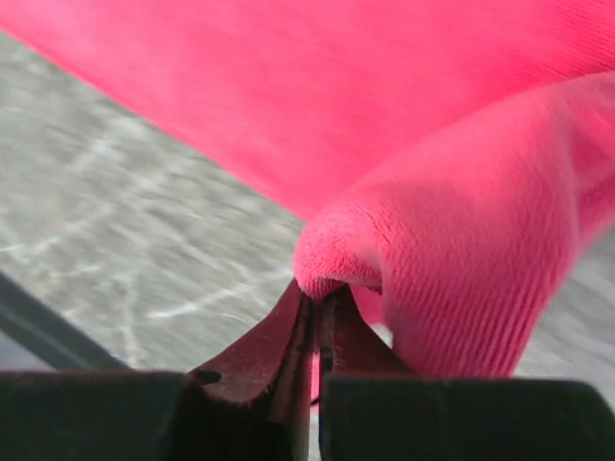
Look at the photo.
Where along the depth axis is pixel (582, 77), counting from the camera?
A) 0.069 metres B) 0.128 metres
B
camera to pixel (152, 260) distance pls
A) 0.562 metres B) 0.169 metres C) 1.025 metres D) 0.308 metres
D
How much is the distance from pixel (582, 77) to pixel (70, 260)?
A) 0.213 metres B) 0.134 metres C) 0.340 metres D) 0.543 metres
C
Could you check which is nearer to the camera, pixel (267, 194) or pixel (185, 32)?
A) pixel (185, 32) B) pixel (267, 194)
A
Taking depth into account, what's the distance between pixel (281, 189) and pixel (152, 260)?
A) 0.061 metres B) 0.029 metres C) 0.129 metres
C
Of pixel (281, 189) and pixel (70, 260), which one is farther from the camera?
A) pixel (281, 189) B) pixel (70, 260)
B
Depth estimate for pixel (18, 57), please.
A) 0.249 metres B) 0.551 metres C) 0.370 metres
A
